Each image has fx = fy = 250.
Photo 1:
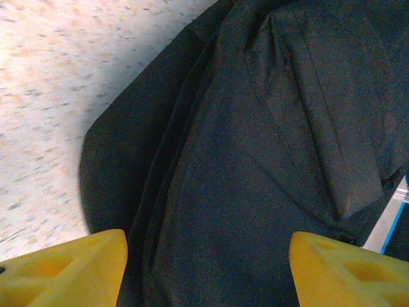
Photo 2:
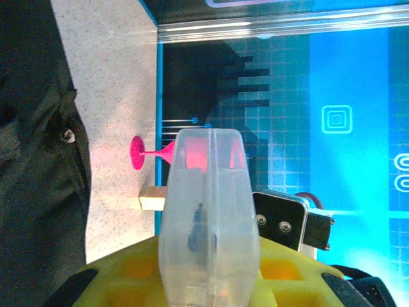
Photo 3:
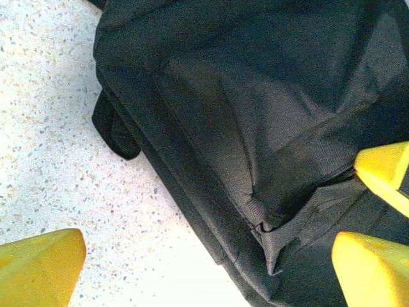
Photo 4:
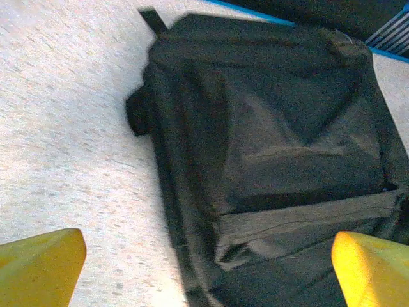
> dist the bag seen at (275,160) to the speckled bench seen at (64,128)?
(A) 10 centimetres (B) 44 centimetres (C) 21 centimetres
C
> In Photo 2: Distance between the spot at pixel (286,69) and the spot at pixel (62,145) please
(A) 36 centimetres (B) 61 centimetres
B
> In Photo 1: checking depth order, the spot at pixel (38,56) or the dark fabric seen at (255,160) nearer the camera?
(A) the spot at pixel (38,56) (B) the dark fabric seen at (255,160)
A
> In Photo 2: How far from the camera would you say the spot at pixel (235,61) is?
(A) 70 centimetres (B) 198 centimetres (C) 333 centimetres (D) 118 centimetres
A
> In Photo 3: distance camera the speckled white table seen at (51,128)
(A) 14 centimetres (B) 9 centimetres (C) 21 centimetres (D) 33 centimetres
C
